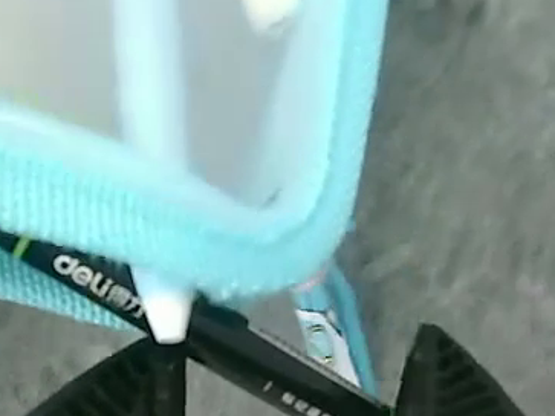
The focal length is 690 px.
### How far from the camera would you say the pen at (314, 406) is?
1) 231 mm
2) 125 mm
2

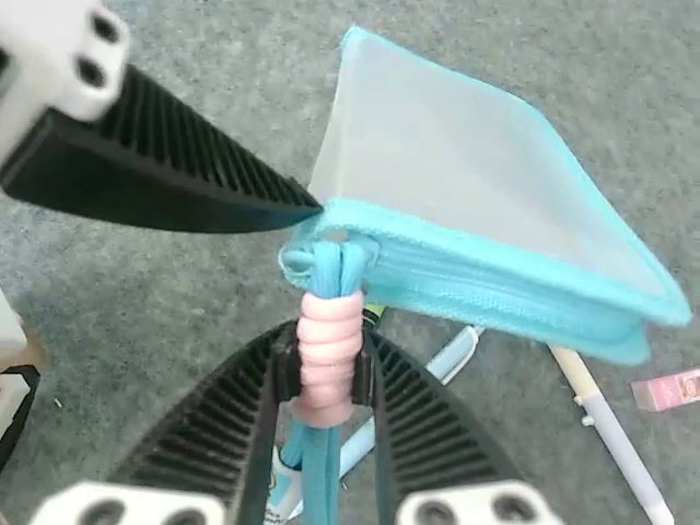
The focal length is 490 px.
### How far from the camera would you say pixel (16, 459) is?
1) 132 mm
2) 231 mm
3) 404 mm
2

